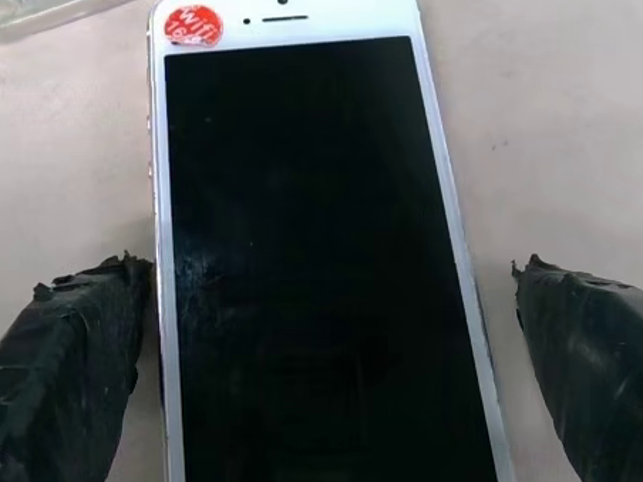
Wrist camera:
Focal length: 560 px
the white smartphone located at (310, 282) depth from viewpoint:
9.8 cm
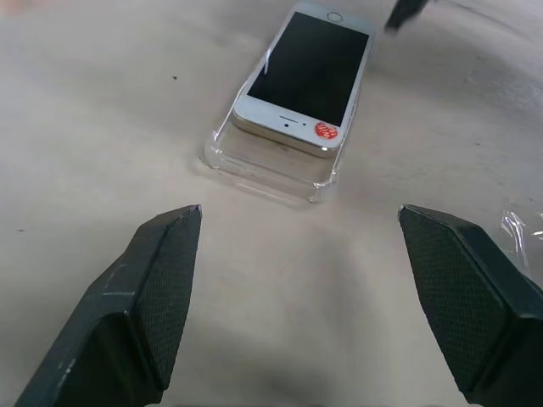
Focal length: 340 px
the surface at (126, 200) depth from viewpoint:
12.4 cm
